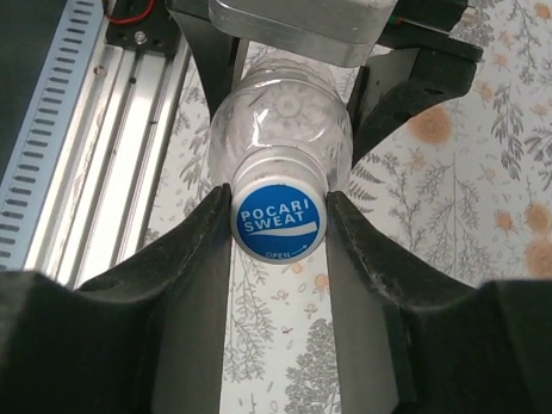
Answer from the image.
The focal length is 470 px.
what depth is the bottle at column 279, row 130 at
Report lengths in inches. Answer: I'd estimate 6.5 in.
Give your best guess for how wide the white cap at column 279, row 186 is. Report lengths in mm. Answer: About 27 mm, judging by the image.
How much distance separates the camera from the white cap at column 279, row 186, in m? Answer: It's 0.131 m away.
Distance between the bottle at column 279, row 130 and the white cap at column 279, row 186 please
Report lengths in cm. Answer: Close to 3.7 cm.
